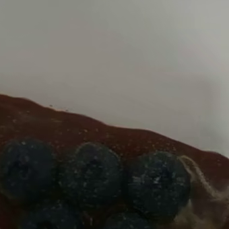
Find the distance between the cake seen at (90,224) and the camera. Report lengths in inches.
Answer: 3.9
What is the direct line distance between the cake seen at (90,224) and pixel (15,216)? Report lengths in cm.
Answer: 1.8
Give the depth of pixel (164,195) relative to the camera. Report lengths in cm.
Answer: 10.0
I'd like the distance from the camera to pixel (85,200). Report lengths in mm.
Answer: 98
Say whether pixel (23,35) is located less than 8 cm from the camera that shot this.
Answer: No
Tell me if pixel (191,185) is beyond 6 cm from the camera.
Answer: Yes
